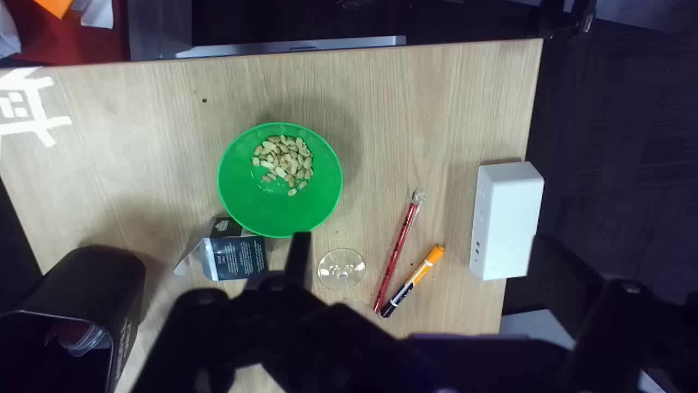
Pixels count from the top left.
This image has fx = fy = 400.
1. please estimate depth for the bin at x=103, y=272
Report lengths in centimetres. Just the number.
51.3
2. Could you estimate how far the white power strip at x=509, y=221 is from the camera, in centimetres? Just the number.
58.9
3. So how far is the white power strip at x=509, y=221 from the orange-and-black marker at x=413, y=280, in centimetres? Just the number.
18.9
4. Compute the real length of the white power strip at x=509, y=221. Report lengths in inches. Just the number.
7.2
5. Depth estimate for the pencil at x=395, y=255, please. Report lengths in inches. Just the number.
26.1
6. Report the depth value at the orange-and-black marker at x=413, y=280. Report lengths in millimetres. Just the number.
680
